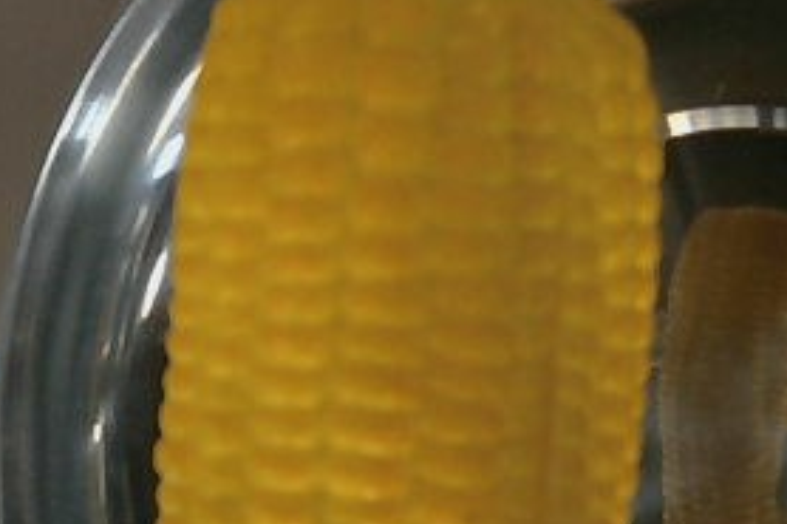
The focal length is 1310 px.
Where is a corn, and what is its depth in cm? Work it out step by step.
Position in the image: (414, 222)
Endpoints: (156, 452), (633, 490)
Size in the image = √((633 − 156)² + (490 − 452)²) = 479 px
Actual size ≈ 5.2 cm
Distance from the camera = focal length × actual size / size in the image = 1310 × 5.2 / 479 = 14.2 cm
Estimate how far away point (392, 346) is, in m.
0.133
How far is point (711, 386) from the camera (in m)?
0.277
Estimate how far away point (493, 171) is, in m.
0.133
